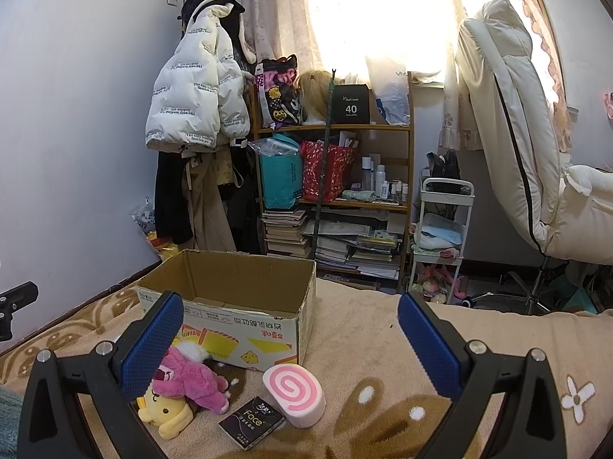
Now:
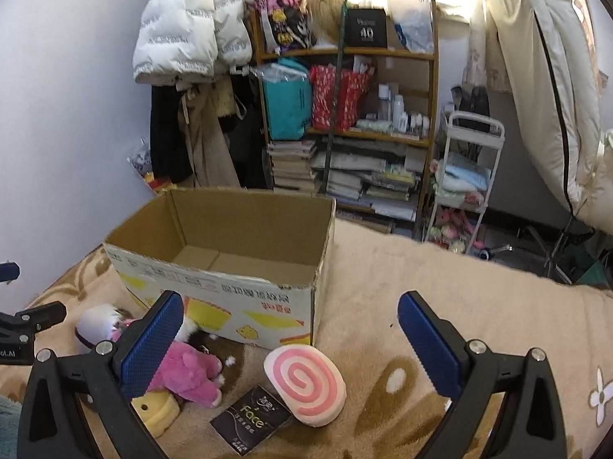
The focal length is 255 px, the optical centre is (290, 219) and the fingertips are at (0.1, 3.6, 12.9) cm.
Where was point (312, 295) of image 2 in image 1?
[296, 323]
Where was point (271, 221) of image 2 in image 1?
[268, 278]
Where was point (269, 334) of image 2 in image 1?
[266, 358]
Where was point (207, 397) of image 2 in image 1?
[217, 403]
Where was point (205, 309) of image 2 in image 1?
[218, 339]
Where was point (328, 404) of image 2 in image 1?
[312, 402]
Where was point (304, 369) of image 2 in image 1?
[293, 379]
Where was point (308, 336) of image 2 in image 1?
[295, 358]
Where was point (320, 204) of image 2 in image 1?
[307, 266]
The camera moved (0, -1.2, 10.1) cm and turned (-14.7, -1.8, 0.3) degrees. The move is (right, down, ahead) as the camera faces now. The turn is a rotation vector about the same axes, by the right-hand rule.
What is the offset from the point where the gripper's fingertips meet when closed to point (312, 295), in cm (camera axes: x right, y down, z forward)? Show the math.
In image 1: (296, 323)
Lens distortion: too large to triangulate
Depth ~ 18.1 cm
Right of the camera = (x - centre x) * depth / focal length = (312 - 290) * 18.1 / 255 = 1.6 cm
Down from the camera = (y - centre y) * depth / focal length = (295 - 219) * 18.1 / 255 = 5.4 cm
Offset = (right, down, depth) - fingertips = (1.6, 5.4, 18.1) - (0.1, 3.6, 12.9) = (1.5, 1.8, 5.2) cm
Between the fingers? no
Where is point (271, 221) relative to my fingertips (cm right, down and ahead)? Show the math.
In image 1: (268, 278)
Lens distortion: small
Without the rotation = (268, 278) rotated by (14.7, 1.8, -0.3) degrees = (277, 212)
Disparity in y = 212 - 221 = -9 px, too small to triangulate
Depth ~ 33.0 cm
Right of the camera = (x - centre x) * depth / focal length = (271 - 290) * 33.0 / 255 = -2.5 cm
Down from the camera = (y - centre y) * depth / focal length = (221 - 219) * 33.0 / 255 = 0.3 cm
Offset = (right, down, depth) - fingertips = (-2.5, 0.3, 33.0) - (0.1, 3.6, 12.9) = (-2.6, -3.3, 20.1) cm
Between the fingers? no
